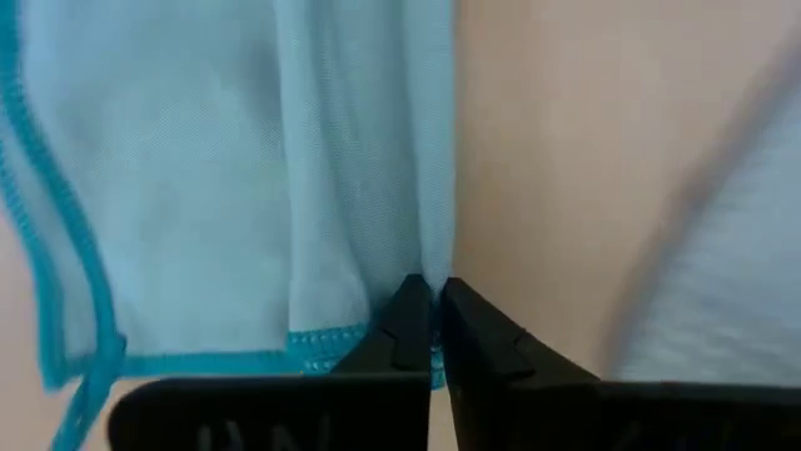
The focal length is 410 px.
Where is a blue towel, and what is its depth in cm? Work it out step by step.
Pixel: (227, 127)
Endpoints: (16, 224), (452, 224)
Apparent size = 452 - 16 = 436 px
Actual size ≈ 13.3 cm
Depth = focal length * actual size / apparent size = 410 * 13.3 / 436 = 12.5 cm
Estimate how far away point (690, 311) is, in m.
0.109
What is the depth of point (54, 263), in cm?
12.5
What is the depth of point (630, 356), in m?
0.113
